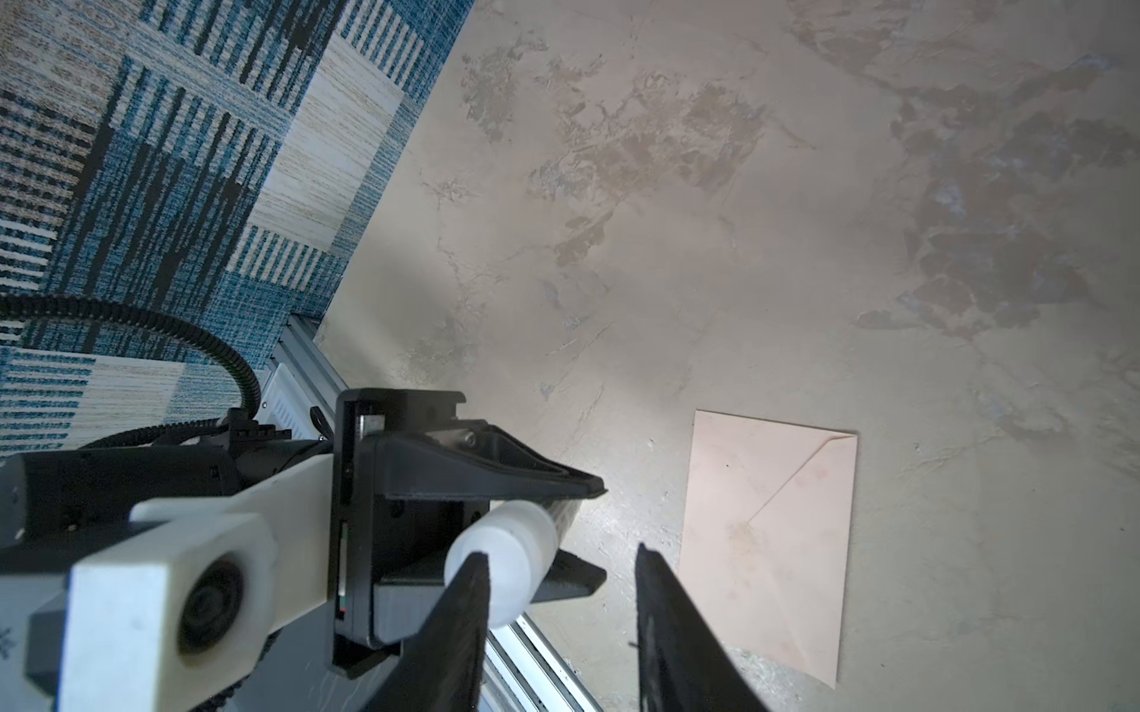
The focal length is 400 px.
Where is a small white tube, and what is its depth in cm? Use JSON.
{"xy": [512, 535], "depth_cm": 11.5}
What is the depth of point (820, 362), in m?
0.302
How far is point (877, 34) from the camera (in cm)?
31.0
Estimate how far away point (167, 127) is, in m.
0.435
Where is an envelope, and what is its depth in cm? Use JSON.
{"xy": [762, 567], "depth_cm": 30.3}
